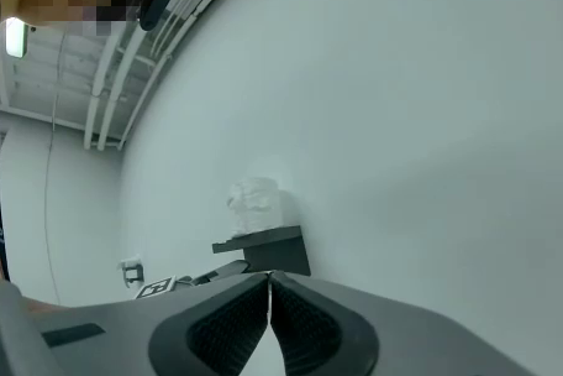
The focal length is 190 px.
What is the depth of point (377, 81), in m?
0.30
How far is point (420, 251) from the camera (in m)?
0.22
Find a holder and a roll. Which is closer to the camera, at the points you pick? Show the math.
Holder: pixel (273, 249), depth ≈ 37.9 cm
Roll: pixel (254, 196), depth ≈ 33.0 cm
Compare the depths: 33.0 < 37.9
Closer: roll
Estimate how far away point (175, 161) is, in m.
0.80
